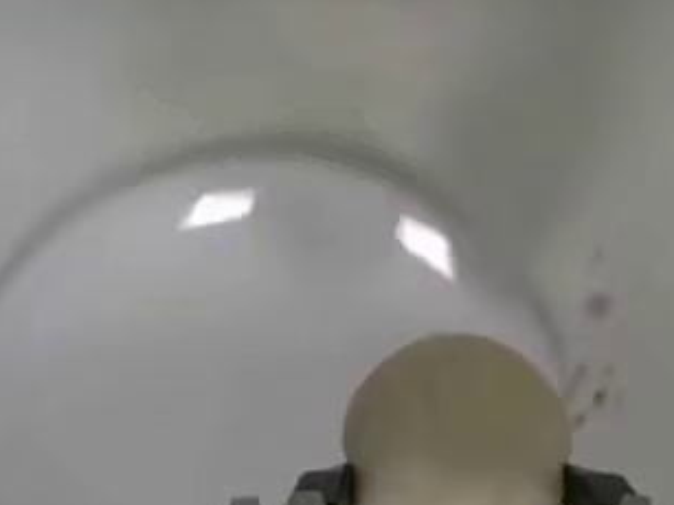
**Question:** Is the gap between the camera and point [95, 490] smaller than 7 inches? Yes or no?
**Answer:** No

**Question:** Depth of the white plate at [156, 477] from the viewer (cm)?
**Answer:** 37.6 centimetres

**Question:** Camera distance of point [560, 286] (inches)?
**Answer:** 16.5 inches

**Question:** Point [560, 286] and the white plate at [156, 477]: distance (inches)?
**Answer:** 9.7 inches

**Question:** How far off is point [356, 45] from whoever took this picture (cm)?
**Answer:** 43.6 centimetres

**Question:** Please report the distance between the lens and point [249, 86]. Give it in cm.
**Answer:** 42.5 centimetres

